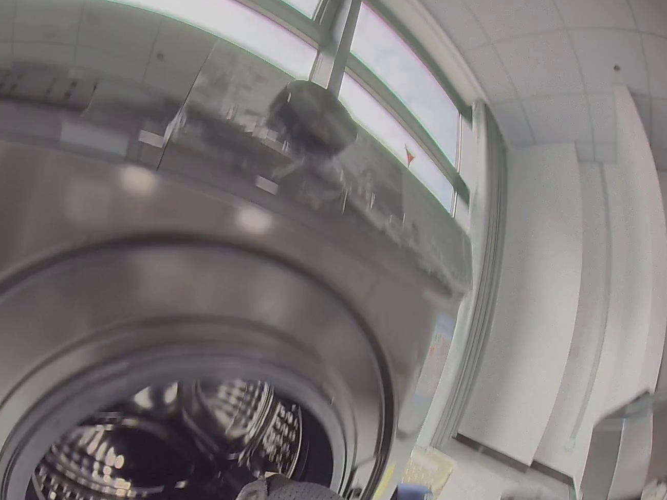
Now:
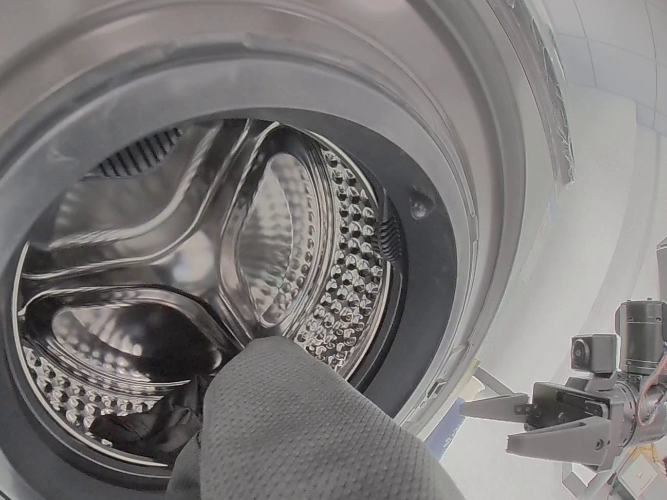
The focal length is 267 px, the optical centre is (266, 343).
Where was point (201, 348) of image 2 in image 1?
[175, 460]
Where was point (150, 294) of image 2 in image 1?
[132, 420]
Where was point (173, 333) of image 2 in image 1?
[150, 449]
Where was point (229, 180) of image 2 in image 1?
hidden
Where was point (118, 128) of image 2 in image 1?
[84, 413]
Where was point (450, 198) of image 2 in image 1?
[292, 387]
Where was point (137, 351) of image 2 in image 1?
[120, 463]
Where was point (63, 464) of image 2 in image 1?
out of view
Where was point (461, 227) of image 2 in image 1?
[313, 398]
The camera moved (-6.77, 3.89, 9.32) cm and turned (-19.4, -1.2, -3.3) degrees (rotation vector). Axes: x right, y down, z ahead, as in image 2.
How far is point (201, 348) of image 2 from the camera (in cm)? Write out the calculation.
Match in image 1: (175, 460)
Lens distortion: too large to triangulate
Depth ≈ 44.3 cm
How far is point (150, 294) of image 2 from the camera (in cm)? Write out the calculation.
Match in image 1: (132, 420)
Lens distortion: too large to triangulate
Depth ≈ 35.5 cm
